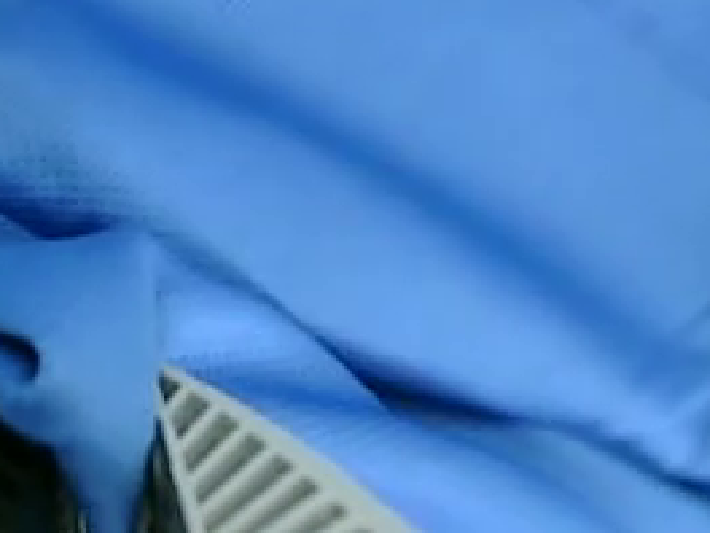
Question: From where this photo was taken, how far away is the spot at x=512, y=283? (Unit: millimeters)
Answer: approx. 162 millimeters

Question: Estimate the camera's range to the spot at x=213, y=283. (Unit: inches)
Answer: approx. 5.7 inches

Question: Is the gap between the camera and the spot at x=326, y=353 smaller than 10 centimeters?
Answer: no

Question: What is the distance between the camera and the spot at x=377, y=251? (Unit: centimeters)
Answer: approx. 15.5 centimeters

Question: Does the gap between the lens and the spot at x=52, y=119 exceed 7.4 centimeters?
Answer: yes

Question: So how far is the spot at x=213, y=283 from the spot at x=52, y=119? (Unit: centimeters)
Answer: approx. 2.7 centimeters

